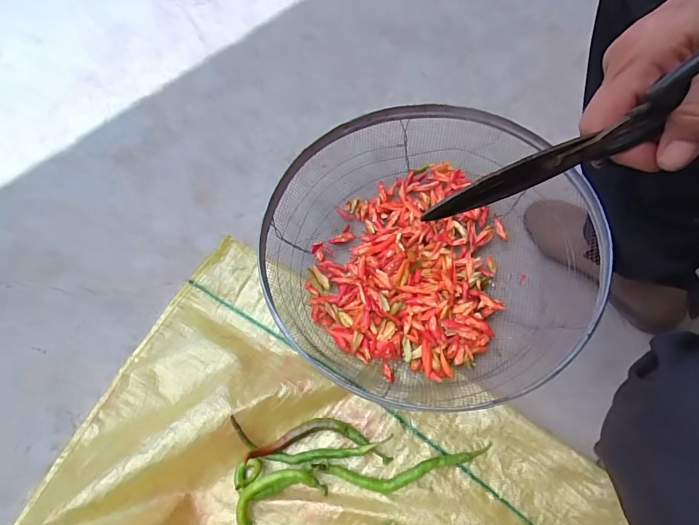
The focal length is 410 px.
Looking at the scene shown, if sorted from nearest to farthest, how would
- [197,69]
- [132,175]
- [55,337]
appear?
[55,337] → [132,175] → [197,69]

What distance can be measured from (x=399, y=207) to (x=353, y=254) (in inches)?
4.32

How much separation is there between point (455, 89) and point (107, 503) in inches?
33.09

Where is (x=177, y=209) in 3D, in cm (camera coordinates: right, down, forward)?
(-30.5, -9.4, 72.0)

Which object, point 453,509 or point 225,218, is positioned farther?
point 225,218

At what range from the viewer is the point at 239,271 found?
0.641 metres

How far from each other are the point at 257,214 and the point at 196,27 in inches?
22.66

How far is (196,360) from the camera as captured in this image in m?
0.571

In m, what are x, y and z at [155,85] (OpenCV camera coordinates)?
(-0.424, -0.388, 0.887)

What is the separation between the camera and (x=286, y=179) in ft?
1.955

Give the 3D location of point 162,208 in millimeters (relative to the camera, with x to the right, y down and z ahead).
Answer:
(-334, -97, 724)

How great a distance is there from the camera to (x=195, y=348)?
22.76 inches

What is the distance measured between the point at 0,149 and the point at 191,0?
0.559 meters

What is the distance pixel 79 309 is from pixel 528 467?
693 millimetres

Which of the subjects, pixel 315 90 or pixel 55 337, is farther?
pixel 315 90

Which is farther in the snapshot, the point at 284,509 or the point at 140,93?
the point at 140,93

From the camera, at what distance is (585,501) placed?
472mm

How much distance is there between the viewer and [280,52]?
85.3cm

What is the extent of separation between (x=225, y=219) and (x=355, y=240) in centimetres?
23.2

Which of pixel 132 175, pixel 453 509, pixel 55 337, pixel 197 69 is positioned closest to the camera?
pixel 453 509

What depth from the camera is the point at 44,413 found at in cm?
58.0

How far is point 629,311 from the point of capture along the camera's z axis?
1.842ft

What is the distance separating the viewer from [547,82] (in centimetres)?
78.9
